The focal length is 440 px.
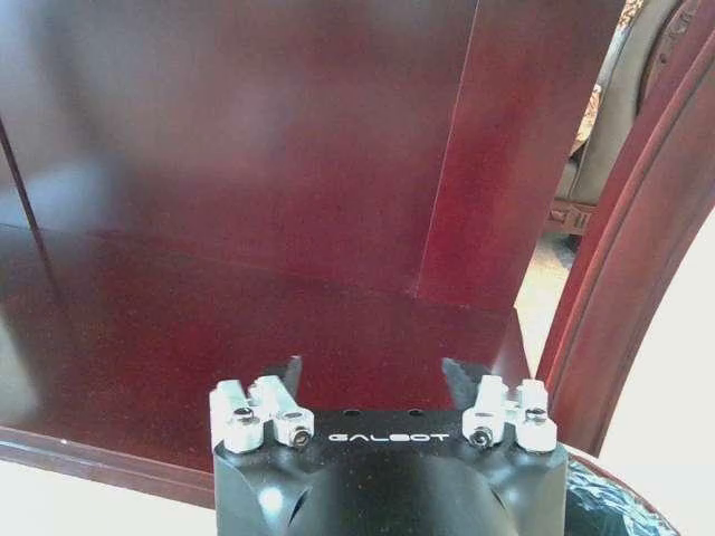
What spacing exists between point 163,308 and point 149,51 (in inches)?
15.86

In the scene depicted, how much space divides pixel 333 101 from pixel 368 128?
68 millimetres

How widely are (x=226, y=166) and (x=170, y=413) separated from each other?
1.378 ft

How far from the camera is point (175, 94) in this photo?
0.70 m

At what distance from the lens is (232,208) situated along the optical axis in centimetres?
79.8

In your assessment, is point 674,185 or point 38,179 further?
point 38,179

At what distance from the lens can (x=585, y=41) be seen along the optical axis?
571mm

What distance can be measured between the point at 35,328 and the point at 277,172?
43.8cm

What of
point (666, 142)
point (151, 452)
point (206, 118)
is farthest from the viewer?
point (206, 118)

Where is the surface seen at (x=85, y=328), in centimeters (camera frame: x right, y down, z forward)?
(-40.6, 8.8, 65.9)

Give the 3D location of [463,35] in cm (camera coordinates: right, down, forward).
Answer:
(15.1, -32.1, 59.1)

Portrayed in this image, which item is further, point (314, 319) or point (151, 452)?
point (314, 319)

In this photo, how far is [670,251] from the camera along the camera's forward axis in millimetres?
344

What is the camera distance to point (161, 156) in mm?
762

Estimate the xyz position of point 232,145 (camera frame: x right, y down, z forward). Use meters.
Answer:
(-0.203, -0.212, 0.740)

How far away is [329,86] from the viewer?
2.181 ft

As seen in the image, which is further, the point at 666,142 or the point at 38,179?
the point at 38,179

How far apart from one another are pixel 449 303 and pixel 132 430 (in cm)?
55.7

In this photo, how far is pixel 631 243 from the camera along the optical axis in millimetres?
351

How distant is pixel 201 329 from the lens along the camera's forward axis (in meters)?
0.69

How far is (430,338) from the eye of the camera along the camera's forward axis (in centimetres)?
74.4

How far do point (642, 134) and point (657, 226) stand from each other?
0.239 feet

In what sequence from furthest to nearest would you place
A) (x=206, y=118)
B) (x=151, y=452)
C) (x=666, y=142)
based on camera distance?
(x=206, y=118) > (x=151, y=452) > (x=666, y=142)
